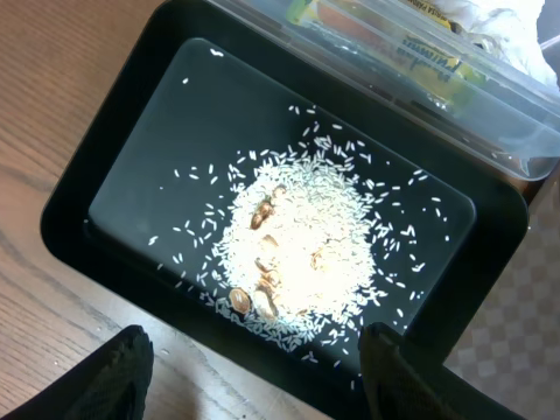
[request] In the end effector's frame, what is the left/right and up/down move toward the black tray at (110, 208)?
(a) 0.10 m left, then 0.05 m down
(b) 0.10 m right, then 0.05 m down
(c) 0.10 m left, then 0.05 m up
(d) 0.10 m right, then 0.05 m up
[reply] (a)
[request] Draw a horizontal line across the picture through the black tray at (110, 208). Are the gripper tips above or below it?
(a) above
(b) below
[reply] (b)
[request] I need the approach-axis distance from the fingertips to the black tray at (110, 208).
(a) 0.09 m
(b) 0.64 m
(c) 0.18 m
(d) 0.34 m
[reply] (c)
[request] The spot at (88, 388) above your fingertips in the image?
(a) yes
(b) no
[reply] (b)
